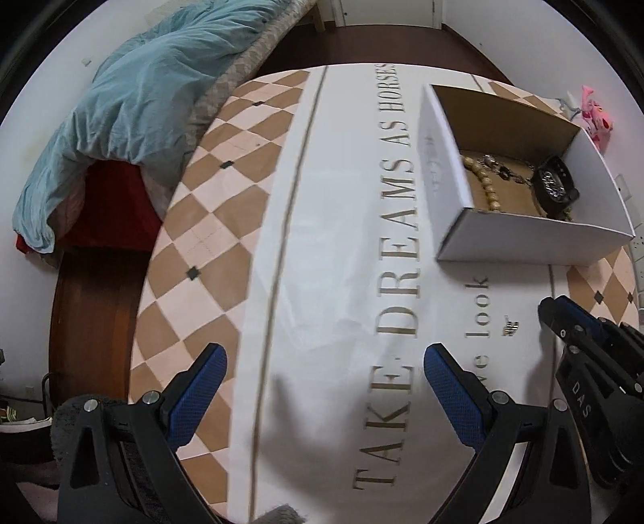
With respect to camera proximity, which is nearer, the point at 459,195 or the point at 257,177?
the point at 459,195

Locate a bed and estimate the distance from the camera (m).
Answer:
(250, 69), 0.411 m

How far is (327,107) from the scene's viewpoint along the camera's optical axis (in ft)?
0.782

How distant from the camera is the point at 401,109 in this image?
0.220 m

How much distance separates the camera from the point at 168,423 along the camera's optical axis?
57mm

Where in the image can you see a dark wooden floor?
(93, 306)

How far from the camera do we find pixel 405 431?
132 mm

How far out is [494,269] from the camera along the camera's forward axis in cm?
15.3

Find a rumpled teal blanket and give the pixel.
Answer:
(133, 105)

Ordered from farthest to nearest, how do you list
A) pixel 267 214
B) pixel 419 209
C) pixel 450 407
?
pixel 267 214 > pixel 419 209 > pixel 450 407

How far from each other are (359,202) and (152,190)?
0.341m

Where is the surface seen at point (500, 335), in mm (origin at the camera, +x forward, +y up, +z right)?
(139, -43, 125)

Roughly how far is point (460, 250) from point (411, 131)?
0.143 metres

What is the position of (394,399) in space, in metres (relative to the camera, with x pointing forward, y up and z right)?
(0.141, -0.081, 0.046)

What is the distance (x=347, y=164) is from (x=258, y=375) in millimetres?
187

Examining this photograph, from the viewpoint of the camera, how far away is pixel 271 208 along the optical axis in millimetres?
203

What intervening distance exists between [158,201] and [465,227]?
1.385ft

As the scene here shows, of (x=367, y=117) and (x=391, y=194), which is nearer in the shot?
(x=391, y=194)

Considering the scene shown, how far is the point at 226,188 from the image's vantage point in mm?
222

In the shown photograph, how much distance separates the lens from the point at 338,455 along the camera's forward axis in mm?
134
